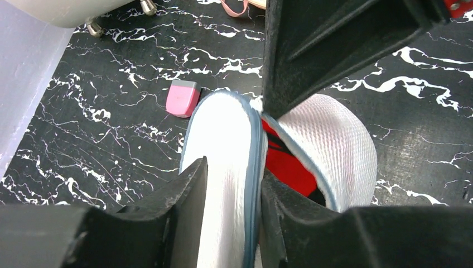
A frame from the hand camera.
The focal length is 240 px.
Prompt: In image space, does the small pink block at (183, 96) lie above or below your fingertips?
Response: above

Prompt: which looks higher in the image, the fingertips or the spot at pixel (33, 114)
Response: the spot at pixel (33, 114)

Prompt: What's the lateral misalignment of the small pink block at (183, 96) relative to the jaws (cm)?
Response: 7.0 centimeters to the left

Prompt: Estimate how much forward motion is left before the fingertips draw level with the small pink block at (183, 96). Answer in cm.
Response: roughly 18.7 centimeters

